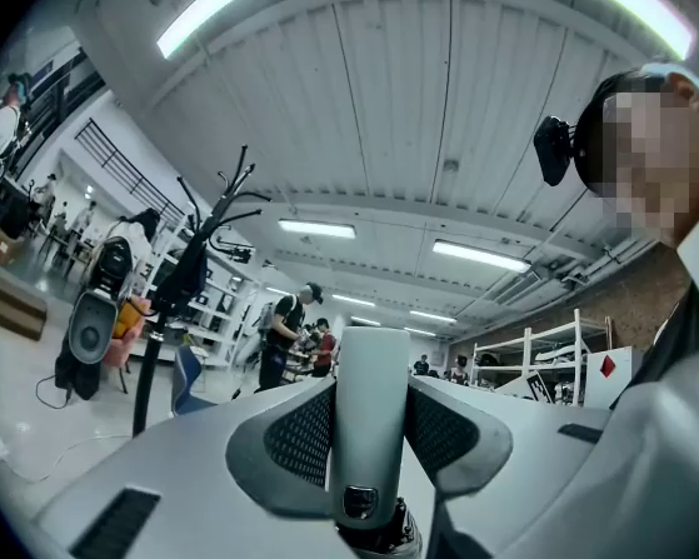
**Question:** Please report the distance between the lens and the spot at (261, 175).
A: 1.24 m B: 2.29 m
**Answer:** B: 2.29 m

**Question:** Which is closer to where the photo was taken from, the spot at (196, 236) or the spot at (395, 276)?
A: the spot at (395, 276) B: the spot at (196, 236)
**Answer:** B: the spot at (196, 236)

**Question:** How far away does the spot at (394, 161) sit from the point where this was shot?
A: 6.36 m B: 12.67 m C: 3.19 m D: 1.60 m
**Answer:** D: 1.60 m

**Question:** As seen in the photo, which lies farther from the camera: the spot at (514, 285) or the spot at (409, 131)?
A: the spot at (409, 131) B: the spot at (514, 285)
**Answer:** B: the spot at (514, 285)

